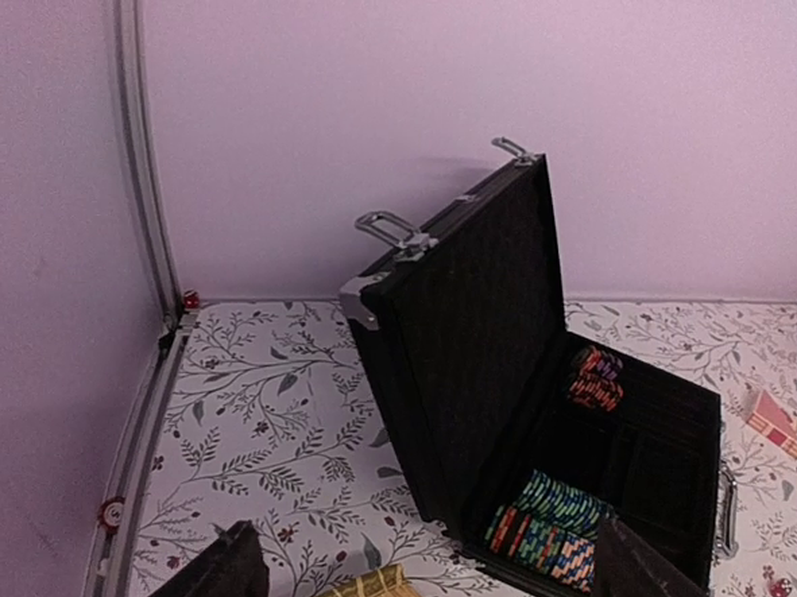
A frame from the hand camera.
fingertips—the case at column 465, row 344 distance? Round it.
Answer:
Approx. 20cm
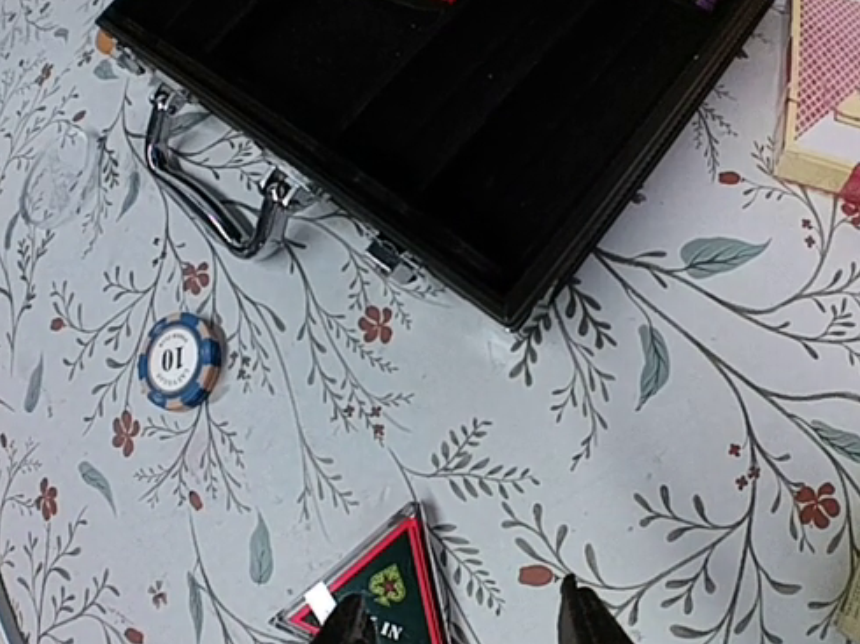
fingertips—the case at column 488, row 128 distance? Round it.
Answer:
Approx. 16cm
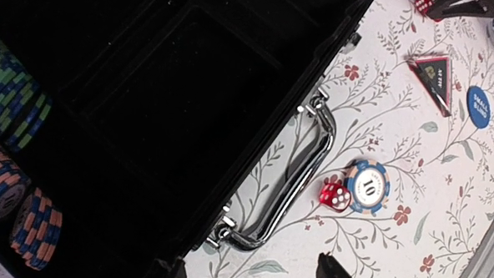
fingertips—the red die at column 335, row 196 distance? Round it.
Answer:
Approx. 10cm
